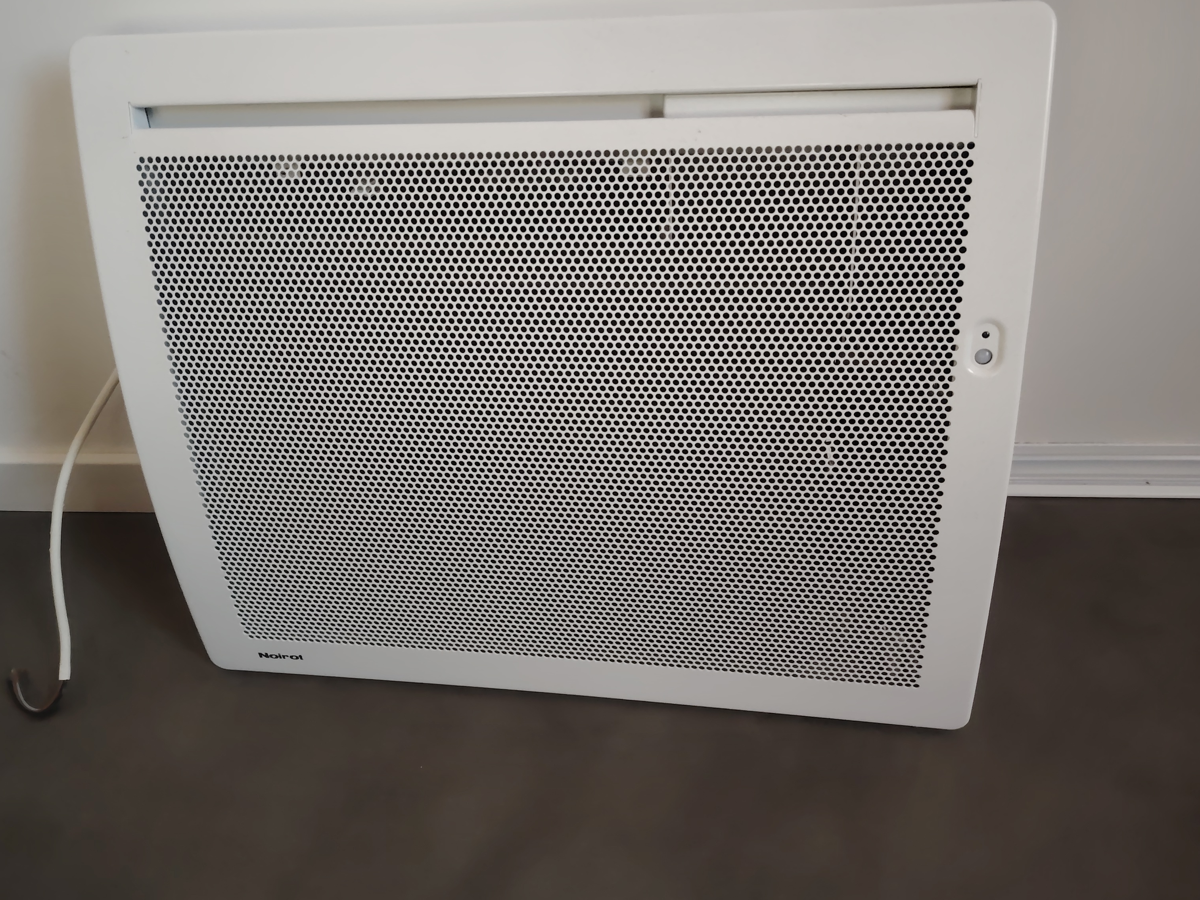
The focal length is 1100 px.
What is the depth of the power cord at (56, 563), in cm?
86.8
